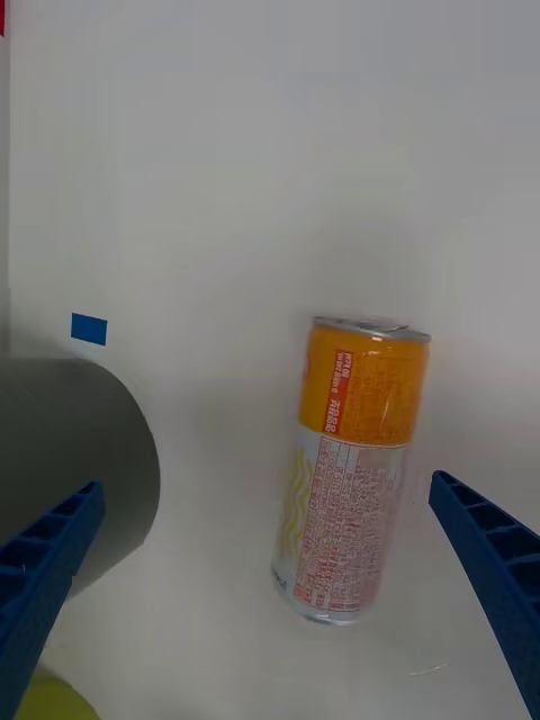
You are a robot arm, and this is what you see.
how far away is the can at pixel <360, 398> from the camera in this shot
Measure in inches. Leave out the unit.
7.0
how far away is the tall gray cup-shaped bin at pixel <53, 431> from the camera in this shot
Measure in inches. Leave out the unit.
9.5
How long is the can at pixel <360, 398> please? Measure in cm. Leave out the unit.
14.3
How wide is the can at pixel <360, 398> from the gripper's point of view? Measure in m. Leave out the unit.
0.048
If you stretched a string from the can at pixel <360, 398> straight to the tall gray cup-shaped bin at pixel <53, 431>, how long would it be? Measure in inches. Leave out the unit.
6.7
